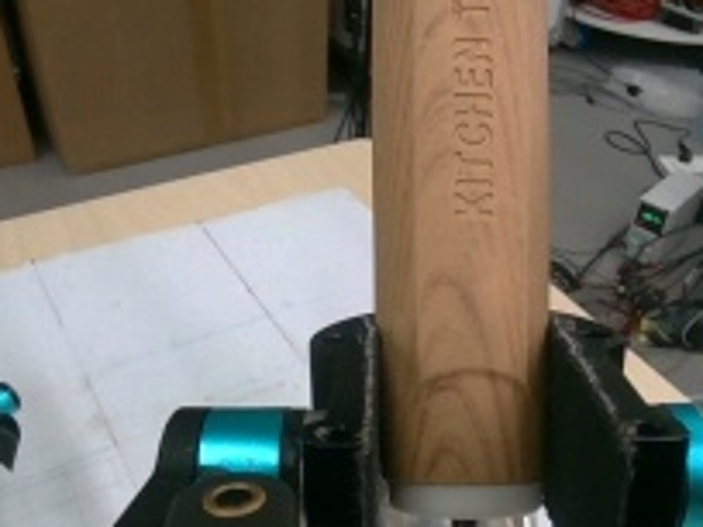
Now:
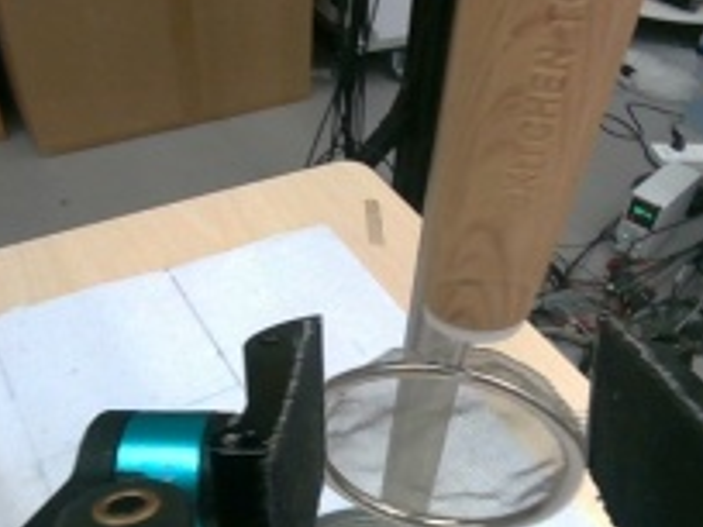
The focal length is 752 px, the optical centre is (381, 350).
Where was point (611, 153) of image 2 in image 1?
[617, 165]
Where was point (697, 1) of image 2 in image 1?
[700, 23]
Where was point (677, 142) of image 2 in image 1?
[683, 155]
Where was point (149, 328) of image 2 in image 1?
[184, 270]
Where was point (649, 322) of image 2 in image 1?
[660, 322]
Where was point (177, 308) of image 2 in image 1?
[209, 254]
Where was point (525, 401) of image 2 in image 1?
moved
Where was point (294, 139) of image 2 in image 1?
hidden
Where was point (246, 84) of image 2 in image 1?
[264, 106]
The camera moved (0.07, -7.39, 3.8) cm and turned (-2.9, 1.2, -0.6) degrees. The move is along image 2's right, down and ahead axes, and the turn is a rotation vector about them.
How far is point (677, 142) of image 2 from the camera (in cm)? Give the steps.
Match in image 1: (683, 155)
Lens distortion: small
Corrected for the turn = (683, 155) rotated by (2.9, -1.2, 0.6) degrees = (671, 119)
Parallax in y = 119 - 142 = -23 px
Pixels from centre = 119 - 350 = -231 px
Depth = (focal length * move down - pixels from centre * move ahead) / parallax = (752 * (-7.39) - (-231) * 3.8) / (-23) = (-5557.28 - (-877.8)) / (-23) = -4679.48 / (-23) = 203.5 cm
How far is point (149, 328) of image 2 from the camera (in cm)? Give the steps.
Match in image 1: (184, 270)
Lens distortion: small
Corrected for the turn = (184, 270) rotated by (2.9, -1.2, 0.6) degrees = (167, 229)
Parallax in y = 229 - 328 = -99 px
Pixels from centre = 229 - 350 = -121 px
Depth = (focal length * move down - pixels from centre * move ahead) / parallax = (752 * (-7.39) - (-121) * 3.8) / (-99) = (-5557.28 - (-459.8)) / (-99) = -5097.48 / (-99) = 51.5 cm
